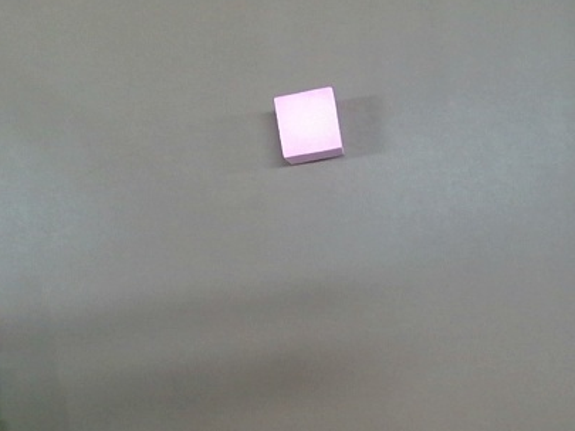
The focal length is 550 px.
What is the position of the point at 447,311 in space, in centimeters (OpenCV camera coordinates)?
(17.9, 10.7, 59.5)

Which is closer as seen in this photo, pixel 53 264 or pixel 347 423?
pixel 347 423

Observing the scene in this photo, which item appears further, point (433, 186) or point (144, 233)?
point (144, 233)

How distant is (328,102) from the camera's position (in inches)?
22.15

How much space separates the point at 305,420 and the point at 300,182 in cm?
27.4

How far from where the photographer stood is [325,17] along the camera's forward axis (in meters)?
0.616

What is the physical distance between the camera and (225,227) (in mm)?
633

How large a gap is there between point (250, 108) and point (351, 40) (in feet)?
0.436

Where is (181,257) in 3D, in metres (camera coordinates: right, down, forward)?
(-0.121, 0.049, 0.641)

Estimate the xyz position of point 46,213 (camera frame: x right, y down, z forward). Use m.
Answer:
(-0.278, -0.001, 0.666)

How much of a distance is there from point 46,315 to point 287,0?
0.456 m

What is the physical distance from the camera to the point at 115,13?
65.3 centimetres

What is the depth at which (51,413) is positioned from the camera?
66.7 cm

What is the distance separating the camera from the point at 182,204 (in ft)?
2.102

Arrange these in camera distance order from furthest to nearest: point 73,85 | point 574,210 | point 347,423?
point 73,85
point 347,423
point 574,210

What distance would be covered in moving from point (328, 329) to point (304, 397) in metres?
0.085

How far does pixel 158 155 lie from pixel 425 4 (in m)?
0.338

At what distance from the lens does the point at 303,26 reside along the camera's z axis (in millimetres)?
620

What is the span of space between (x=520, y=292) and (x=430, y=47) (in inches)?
11.26

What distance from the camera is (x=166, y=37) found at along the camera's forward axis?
0.644m

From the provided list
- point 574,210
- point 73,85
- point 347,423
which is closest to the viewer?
point 574,210

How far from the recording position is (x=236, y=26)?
2.072ft

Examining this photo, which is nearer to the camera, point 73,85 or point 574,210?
point 574,210
